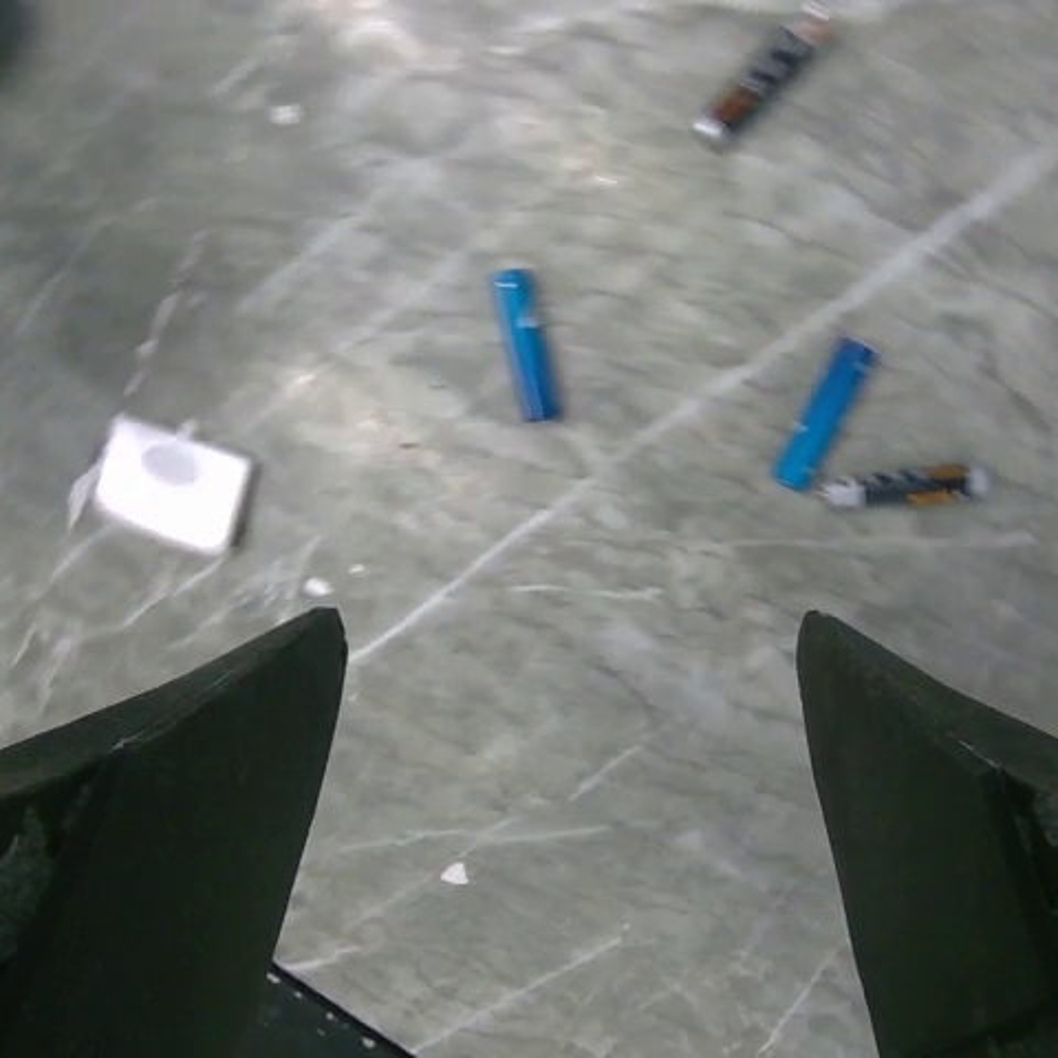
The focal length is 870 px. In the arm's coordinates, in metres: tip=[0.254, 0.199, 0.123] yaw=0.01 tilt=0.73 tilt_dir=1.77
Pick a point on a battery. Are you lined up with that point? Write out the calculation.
Battery: at (951, 483)
Going straight down, the gripper lands at: (649, 527)
Offset right in the picture ≈ 0.083 m
Offset up in the picture ≈ 0.015 m
Picture right, in the arm's axes = (cos(yaw), sin(yaw)) = (cos(0.01), sin(0.01)) = (1.000, 0.010)
Picture up, in the arm's axes = (-sin(yaw), cos(yaw)) = (-0.010, 1.000)
Move = offset right * picture right + offset up * picture up = 0.083 * (1.000, 0.010) + 0.015 * (-0.010, 1.000) = (0.083, 0.016) m
Goal = tip + move = (0.254, 0.199) + (0.083, 0.016) = (0.337, 0.215) m
Distance to move = sqrt(0.083^2 + 0.016^2) = 0.085 m
Lined up (within 0.02 m)? 0.085 >= 0.02, so no
